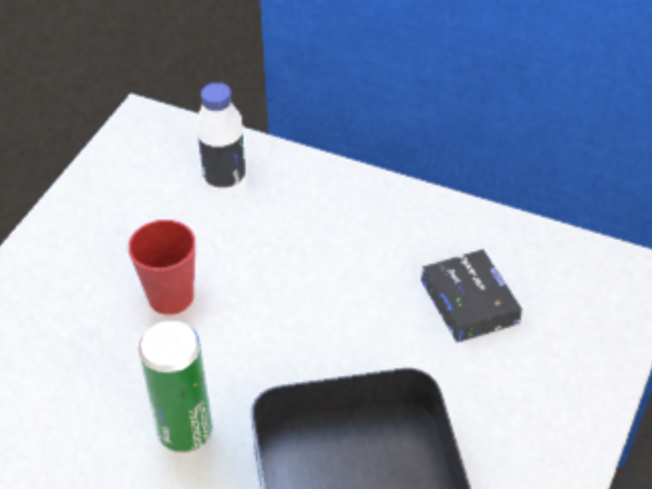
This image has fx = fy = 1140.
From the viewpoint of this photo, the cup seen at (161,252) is 114.0 cm away.
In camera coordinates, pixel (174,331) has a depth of 95.5 cm.
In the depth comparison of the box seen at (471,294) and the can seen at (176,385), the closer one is the can.
